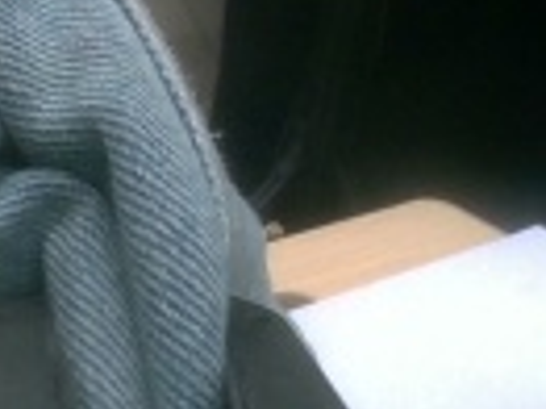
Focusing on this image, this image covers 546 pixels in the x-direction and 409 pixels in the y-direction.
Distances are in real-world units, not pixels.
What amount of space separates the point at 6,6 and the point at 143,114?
0.02 metres

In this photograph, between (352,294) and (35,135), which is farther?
(352,294)

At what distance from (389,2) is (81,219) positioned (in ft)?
5.06

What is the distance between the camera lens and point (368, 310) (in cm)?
65.8

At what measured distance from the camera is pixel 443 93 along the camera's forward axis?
4.934 feet

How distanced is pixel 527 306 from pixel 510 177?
732 mm

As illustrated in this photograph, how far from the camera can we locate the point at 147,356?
83mm

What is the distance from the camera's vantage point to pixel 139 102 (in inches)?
3.48

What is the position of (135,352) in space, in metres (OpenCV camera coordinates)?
(-0.013, 0.014, 0.084)

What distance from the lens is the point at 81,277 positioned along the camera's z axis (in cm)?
8.6

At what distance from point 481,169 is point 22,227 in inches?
55.66

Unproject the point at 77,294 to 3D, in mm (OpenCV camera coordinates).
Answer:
(-19, 8, 85)

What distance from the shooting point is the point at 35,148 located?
0.09 meters

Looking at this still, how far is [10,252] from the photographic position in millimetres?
87

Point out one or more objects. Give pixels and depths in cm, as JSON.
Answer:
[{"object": "denim garment", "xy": [72, 269], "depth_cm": 8.6}]

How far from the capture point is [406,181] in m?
1.59
